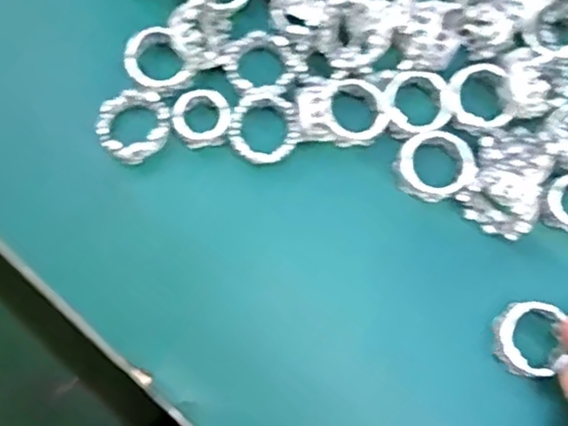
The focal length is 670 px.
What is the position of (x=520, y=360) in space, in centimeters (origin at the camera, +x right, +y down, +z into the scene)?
(8.8, 5.5, 25.3)

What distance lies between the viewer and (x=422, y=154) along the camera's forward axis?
0.950ft

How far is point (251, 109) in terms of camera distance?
28.5 cm

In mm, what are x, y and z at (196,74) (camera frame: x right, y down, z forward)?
(-37, -59, 285)

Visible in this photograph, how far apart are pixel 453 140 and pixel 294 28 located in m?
0.080

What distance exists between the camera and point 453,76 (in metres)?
0.282

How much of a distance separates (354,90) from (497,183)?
0.230 feet

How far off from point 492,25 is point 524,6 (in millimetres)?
14

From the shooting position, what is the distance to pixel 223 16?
29.0 centimetres

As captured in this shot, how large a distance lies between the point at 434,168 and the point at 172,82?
4.55 inches

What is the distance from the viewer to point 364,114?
285mm

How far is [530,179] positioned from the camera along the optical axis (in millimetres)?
265

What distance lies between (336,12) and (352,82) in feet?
0.095

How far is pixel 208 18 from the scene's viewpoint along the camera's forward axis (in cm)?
28.7

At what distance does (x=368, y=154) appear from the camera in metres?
0.285

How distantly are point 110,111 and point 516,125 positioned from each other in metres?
0.166

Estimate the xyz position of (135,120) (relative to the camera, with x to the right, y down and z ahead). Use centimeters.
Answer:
(-6.4, -4.0, 28.6)

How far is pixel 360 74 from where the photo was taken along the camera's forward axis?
0.925ft
